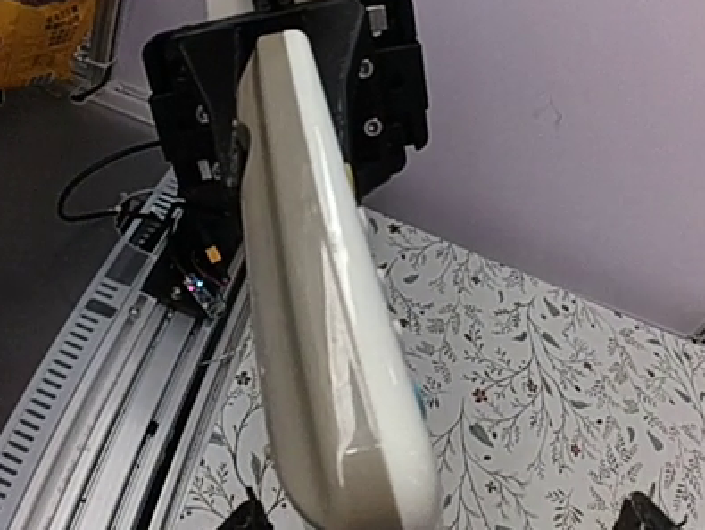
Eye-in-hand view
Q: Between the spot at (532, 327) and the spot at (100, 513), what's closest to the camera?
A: The spot at (100, 513).
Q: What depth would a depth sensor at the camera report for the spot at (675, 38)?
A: 24.1 inches.
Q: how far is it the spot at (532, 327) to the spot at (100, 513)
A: 21.4 inches.
